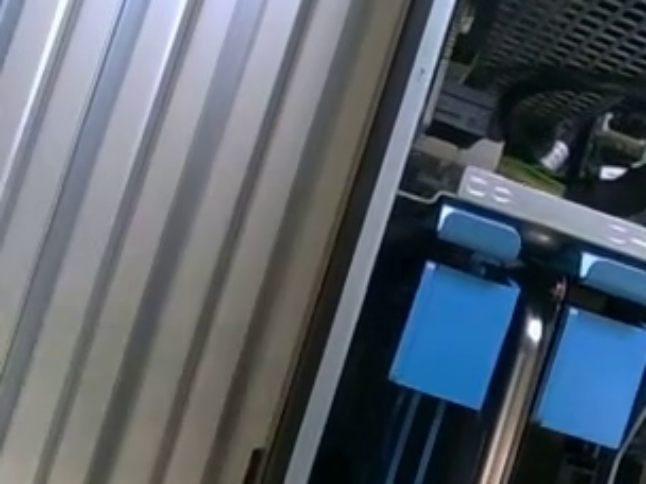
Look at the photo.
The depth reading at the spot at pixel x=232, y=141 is 33.5 cm.
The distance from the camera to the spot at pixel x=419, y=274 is 17.2 cm.
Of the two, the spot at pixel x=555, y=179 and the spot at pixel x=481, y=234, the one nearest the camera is the spot at pixel x=481, y=234.
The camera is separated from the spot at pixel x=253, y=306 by 33.1 cm.
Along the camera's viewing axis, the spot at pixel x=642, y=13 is 18.9 cm out.
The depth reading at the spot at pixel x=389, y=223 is 17.2 cm.
